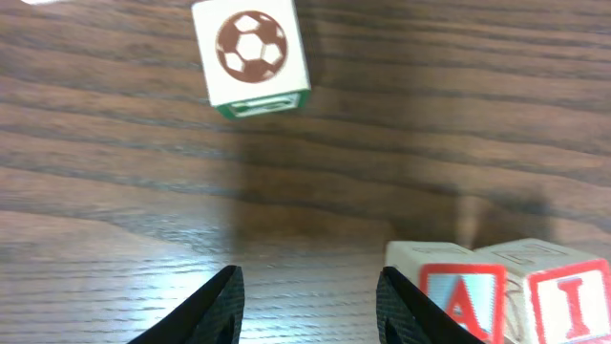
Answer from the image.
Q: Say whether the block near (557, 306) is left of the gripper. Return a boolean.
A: false
